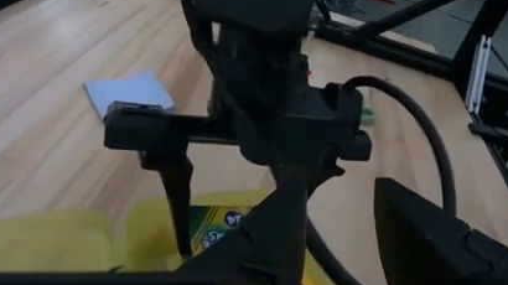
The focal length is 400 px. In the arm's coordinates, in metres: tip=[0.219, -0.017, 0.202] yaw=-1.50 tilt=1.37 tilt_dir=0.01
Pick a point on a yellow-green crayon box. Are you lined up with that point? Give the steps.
Yellow-green crayon box: at (213, 218)
Spot straight below the gripper: below the picture
Error right in the picture ≈ -0.033 m
Error up in the picture ≈ 0.146 m
Picture right, in the arm's axes = (cos(yaw), sin(yaw)) = (cos(-1.50), sin(-1.50)) = (0.071, -0.997)
Picture up, in the arm's axes = (-sin(yaw), cos(yaw)) = (0.997, 0.071)
Move = error right · picture right + error up · picture up = -0.033 · (0.071, -0.997) + 0.146 · (0.997, 0.071) = (0.143, 0.043) m
New position = tip + move = (0.219, -0.017) + (0.143, 0.043) = (0.362, 0.026) m
Distance to move = √(0.143² + 0.043²) = 0.149 m
Lined up (within 0.02 m)? 0.149 ≥ 0.02, so no
